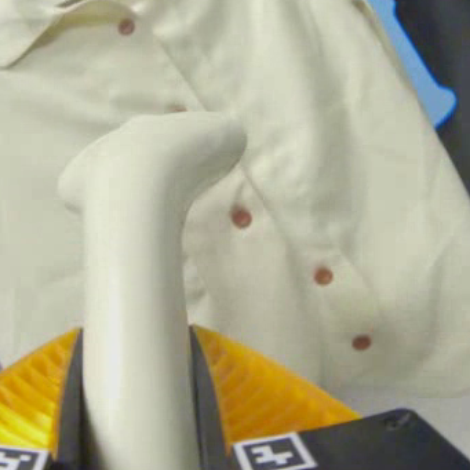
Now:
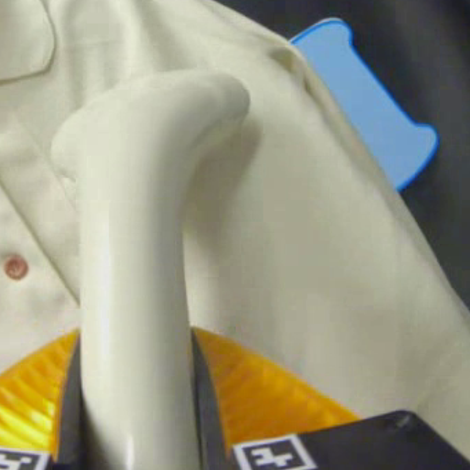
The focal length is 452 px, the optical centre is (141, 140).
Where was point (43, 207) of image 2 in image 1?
[201, 77]
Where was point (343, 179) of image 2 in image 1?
[391, 82]
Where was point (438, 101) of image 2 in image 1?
[461, 71]
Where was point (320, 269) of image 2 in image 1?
[375, 134]
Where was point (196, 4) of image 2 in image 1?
out of view
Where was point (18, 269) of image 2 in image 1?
[181, 115]
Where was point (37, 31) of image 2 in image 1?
out of view
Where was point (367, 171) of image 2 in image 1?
[406, 81]
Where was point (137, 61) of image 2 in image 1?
out of view
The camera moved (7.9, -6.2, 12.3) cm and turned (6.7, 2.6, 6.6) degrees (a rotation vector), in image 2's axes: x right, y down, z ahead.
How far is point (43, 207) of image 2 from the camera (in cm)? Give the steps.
Same point in image 1: (201, 77)
Lens distortion: too large to triangulate
Depth by eye ≈ 23.9 cm
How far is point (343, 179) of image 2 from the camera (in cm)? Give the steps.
Same point in image 1: (391, 82)
Lens distortion: too large to triangulate
Depth by eye ≈ 22.3 cm
